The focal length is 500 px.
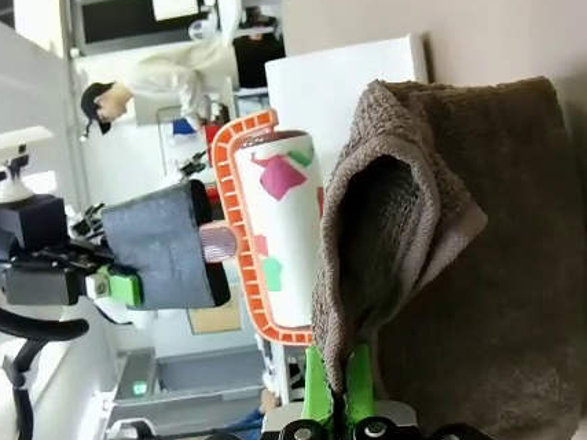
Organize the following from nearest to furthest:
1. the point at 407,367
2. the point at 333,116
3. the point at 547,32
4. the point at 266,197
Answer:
the point at 407,367 < the point at 547,32 < the point at 266,197 < the point at 333,116

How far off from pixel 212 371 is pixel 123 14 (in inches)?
168.33

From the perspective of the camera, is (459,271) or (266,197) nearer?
(459,271)

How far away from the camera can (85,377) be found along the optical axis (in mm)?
4251

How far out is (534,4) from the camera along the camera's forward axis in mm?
188

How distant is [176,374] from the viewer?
5331mm

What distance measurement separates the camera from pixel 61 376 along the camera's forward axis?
3.696 meters

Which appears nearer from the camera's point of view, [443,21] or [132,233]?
[443,21]

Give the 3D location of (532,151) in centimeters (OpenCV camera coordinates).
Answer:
(8.0, -2.2, 15.3)

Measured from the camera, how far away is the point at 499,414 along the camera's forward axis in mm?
156

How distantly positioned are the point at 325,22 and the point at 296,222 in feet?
1.075

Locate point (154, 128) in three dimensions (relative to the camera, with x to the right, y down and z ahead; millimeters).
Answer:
(-1523, -1022, 5342)

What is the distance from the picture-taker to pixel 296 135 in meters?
0.251

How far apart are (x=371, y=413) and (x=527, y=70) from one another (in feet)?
0.567

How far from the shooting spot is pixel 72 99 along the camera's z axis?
521.4cm

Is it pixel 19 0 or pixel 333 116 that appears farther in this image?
pixel 19 0

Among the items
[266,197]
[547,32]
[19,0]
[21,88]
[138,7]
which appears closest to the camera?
[547,32]

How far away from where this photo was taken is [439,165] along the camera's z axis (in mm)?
121

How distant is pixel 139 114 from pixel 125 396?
3120 mm

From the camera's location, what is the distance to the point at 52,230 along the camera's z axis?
0.386m

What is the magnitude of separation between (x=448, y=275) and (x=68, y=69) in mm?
5910

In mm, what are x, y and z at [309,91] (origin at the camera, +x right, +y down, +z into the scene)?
(12, -83, 318)

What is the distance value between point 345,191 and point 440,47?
7.91 inches
